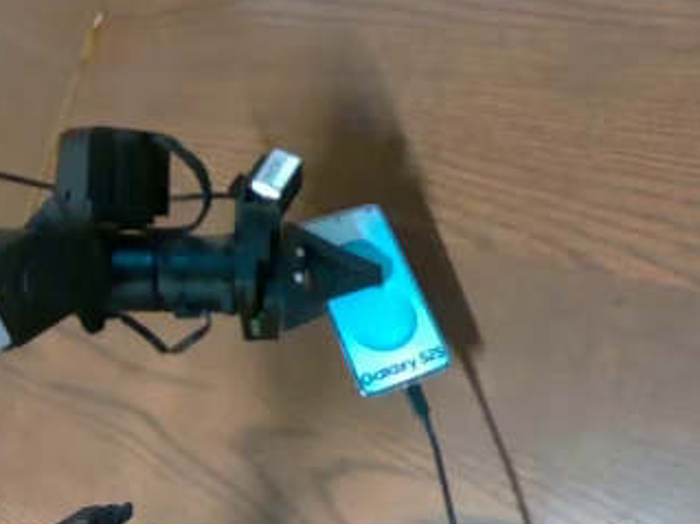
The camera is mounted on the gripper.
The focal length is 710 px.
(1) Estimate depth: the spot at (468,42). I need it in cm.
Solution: The camera is 61.1 cm from the spot at (468,42).
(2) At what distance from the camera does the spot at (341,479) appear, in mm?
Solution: The spot at (341,479) sits about 588 mm away.
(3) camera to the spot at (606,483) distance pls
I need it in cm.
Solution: Depth: 44.9 cm.
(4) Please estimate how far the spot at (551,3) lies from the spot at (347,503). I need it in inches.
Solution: I get 17.3 in.
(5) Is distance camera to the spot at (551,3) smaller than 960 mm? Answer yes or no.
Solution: yes
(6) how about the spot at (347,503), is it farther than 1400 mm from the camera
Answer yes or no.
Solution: no
